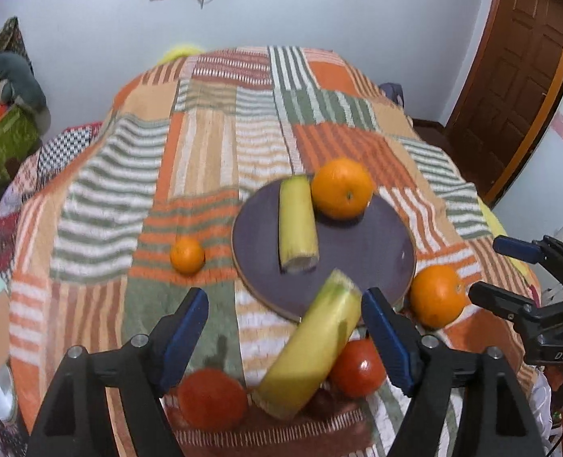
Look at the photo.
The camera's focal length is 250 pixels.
Operator: Could you work out the distance between the spot at [477, 278] and the spot at [360, 214] (inches)?
Robot: 7.2 inches
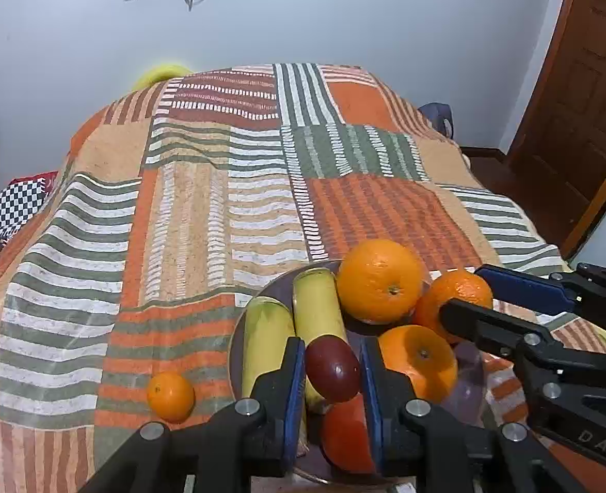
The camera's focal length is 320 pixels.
Operator: Could you work out the distance between the spot at [206, 83] and the spot at [495, 25] (inches)?
Robot: 67.2 inches
